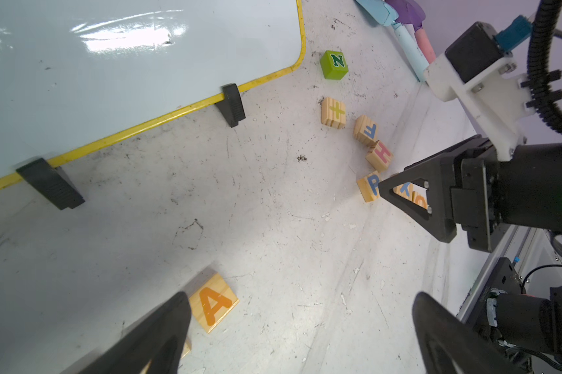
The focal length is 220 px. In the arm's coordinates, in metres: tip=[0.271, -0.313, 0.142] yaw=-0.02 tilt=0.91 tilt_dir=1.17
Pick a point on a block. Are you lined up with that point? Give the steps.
Block: pixel (214, 303)
Where the gripper would land, going straight down: (244, 285)
Error right in the image ~ -0.026 m
Error up in the image ~ -0.011 m
Image right, in the arm's axes = (cos(yaw), sin(yaw)) = (cos(-0.02), sin(-0.02)) = (1.000, -0.020)
Image up, in the arm's axes = (-sin(yaw), cos(yaw)) = (0.020, 1.000)
Move = error right * image right + error up * image up = -0.026 * (1.000, -0.020) + (-0.011) * (0.020, 1.000) = (-0.026, -0.010) m
Goal = tip + move = (0.271, -0.313) + (-0.026, -0.010) = (0.245, -0.323) m
Length of the move = sqrt((-0.026)**2 + (-0.010)**2) = 0.028 m
Lined up (within 0.02 m)? 0.028 >= 0.02, so no
